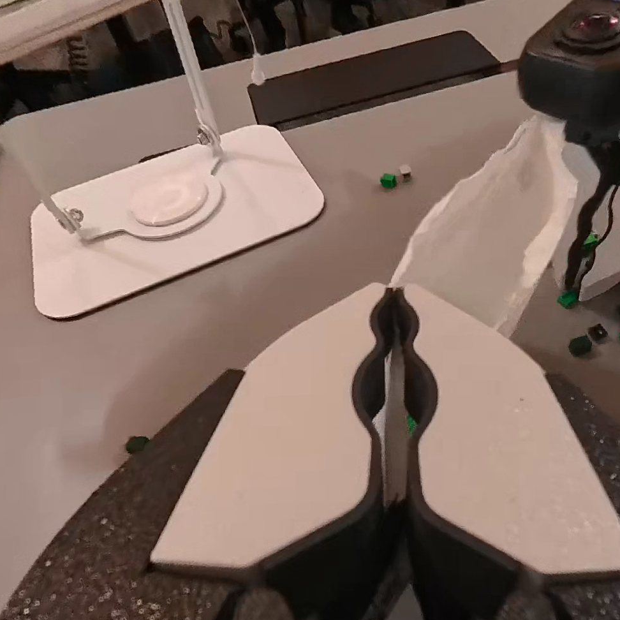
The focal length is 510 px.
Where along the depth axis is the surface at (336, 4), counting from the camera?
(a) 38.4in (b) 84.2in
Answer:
b
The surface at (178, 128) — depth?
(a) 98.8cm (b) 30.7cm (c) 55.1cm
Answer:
c
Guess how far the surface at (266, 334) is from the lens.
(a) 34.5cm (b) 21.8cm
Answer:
a
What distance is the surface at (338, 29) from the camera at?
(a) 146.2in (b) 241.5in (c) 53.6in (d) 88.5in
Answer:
d
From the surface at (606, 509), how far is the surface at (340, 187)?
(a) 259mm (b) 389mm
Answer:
b
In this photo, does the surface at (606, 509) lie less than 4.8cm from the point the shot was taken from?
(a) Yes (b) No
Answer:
b
